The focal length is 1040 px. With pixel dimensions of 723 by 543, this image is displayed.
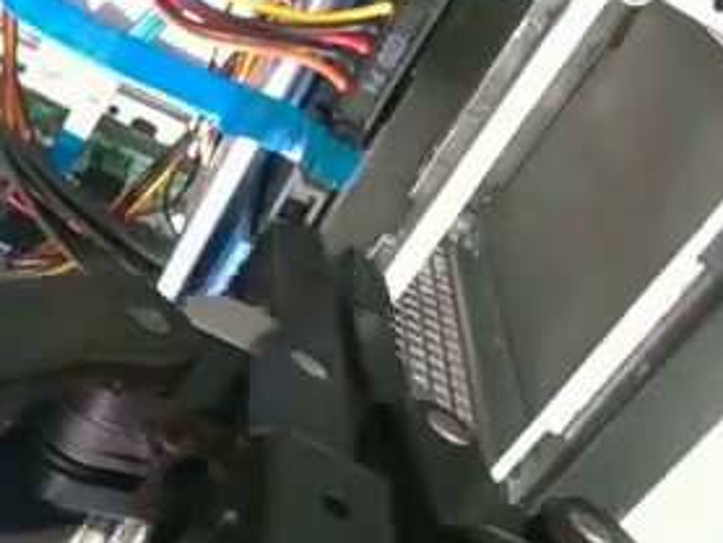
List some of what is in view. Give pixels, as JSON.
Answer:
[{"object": "blue cable", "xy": [159, 61]}]

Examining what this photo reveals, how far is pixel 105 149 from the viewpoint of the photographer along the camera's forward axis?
0.34 metres

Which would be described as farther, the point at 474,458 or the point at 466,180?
the point at 466,180

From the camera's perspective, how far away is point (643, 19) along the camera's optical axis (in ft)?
1.04

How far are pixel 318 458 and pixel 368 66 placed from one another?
101 millimetres

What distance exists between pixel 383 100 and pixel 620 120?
4.80 inches

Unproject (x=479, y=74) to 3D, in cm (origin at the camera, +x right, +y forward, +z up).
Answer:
(2.1, 19.1, 3.5)

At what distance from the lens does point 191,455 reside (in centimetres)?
10.8

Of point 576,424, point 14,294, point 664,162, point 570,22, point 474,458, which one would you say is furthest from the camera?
point 664,162

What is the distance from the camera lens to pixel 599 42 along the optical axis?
0.34m

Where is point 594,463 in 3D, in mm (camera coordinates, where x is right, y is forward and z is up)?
(46, 208, -38)

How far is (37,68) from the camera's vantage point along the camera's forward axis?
11.10 inches

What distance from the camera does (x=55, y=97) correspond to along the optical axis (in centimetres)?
29.2

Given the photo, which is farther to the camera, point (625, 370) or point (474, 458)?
point (625, 370)

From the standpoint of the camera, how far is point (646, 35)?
1.009ft

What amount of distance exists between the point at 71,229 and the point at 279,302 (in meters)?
0.17

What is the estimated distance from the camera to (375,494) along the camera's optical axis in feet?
0.31
